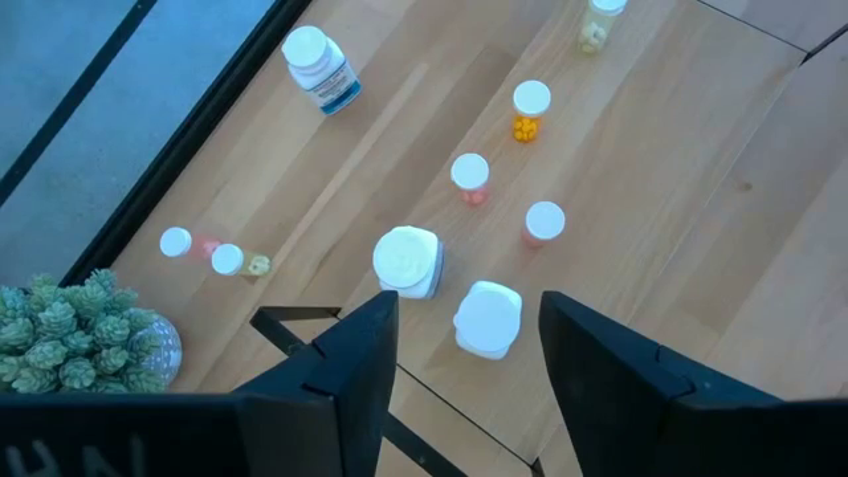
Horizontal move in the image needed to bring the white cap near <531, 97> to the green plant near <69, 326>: left.
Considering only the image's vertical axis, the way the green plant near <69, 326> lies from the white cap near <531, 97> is down.
